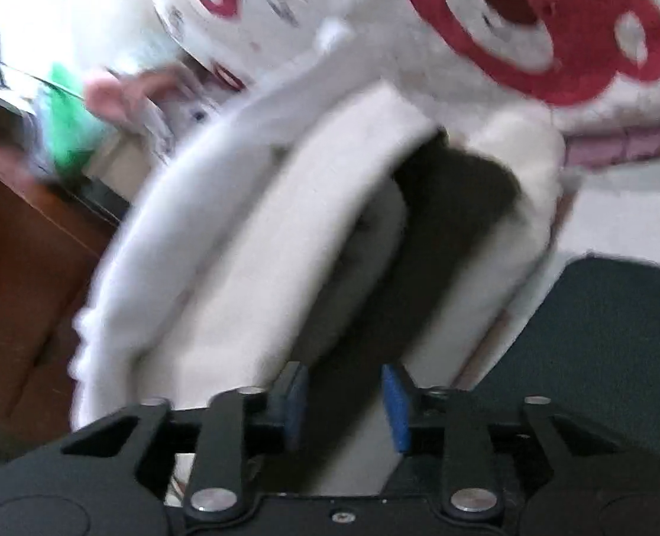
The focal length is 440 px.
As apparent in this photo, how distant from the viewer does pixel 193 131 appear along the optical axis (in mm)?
669

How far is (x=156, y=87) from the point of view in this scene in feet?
2.125

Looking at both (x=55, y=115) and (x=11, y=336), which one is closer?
(x=11, y=336)

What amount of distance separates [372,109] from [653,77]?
0.224 metres

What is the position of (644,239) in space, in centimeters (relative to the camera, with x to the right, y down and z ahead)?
(22.9, -2.1, 25.9)

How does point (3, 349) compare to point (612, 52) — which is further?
point (3, 349)

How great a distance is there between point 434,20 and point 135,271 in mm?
345

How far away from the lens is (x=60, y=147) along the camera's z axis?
69.4cm

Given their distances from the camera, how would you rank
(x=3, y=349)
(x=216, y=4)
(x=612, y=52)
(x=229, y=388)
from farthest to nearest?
(x=216, y=4) → (x=3, y=349) → (x=612, y=52) → (x=229, y=388)

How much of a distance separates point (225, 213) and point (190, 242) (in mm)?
27

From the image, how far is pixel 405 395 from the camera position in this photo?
0.104 m

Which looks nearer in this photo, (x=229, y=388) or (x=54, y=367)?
(x=229, y=388)

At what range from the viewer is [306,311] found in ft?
0.774

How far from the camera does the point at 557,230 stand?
1.096ft

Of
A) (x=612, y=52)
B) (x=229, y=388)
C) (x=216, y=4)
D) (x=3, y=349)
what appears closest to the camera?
(x=229, y=388)

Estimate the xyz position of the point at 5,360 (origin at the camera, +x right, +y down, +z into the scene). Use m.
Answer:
(-0.507, 0.142, 0.532)

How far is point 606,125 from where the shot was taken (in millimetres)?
316

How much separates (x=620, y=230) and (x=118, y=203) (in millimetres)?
851

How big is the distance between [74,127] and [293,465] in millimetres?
758

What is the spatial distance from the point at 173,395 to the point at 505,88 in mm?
399

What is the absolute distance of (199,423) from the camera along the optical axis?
85 mm

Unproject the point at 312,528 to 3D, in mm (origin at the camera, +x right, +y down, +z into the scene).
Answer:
(-3, 35, 52)

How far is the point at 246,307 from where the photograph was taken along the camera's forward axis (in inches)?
9.33
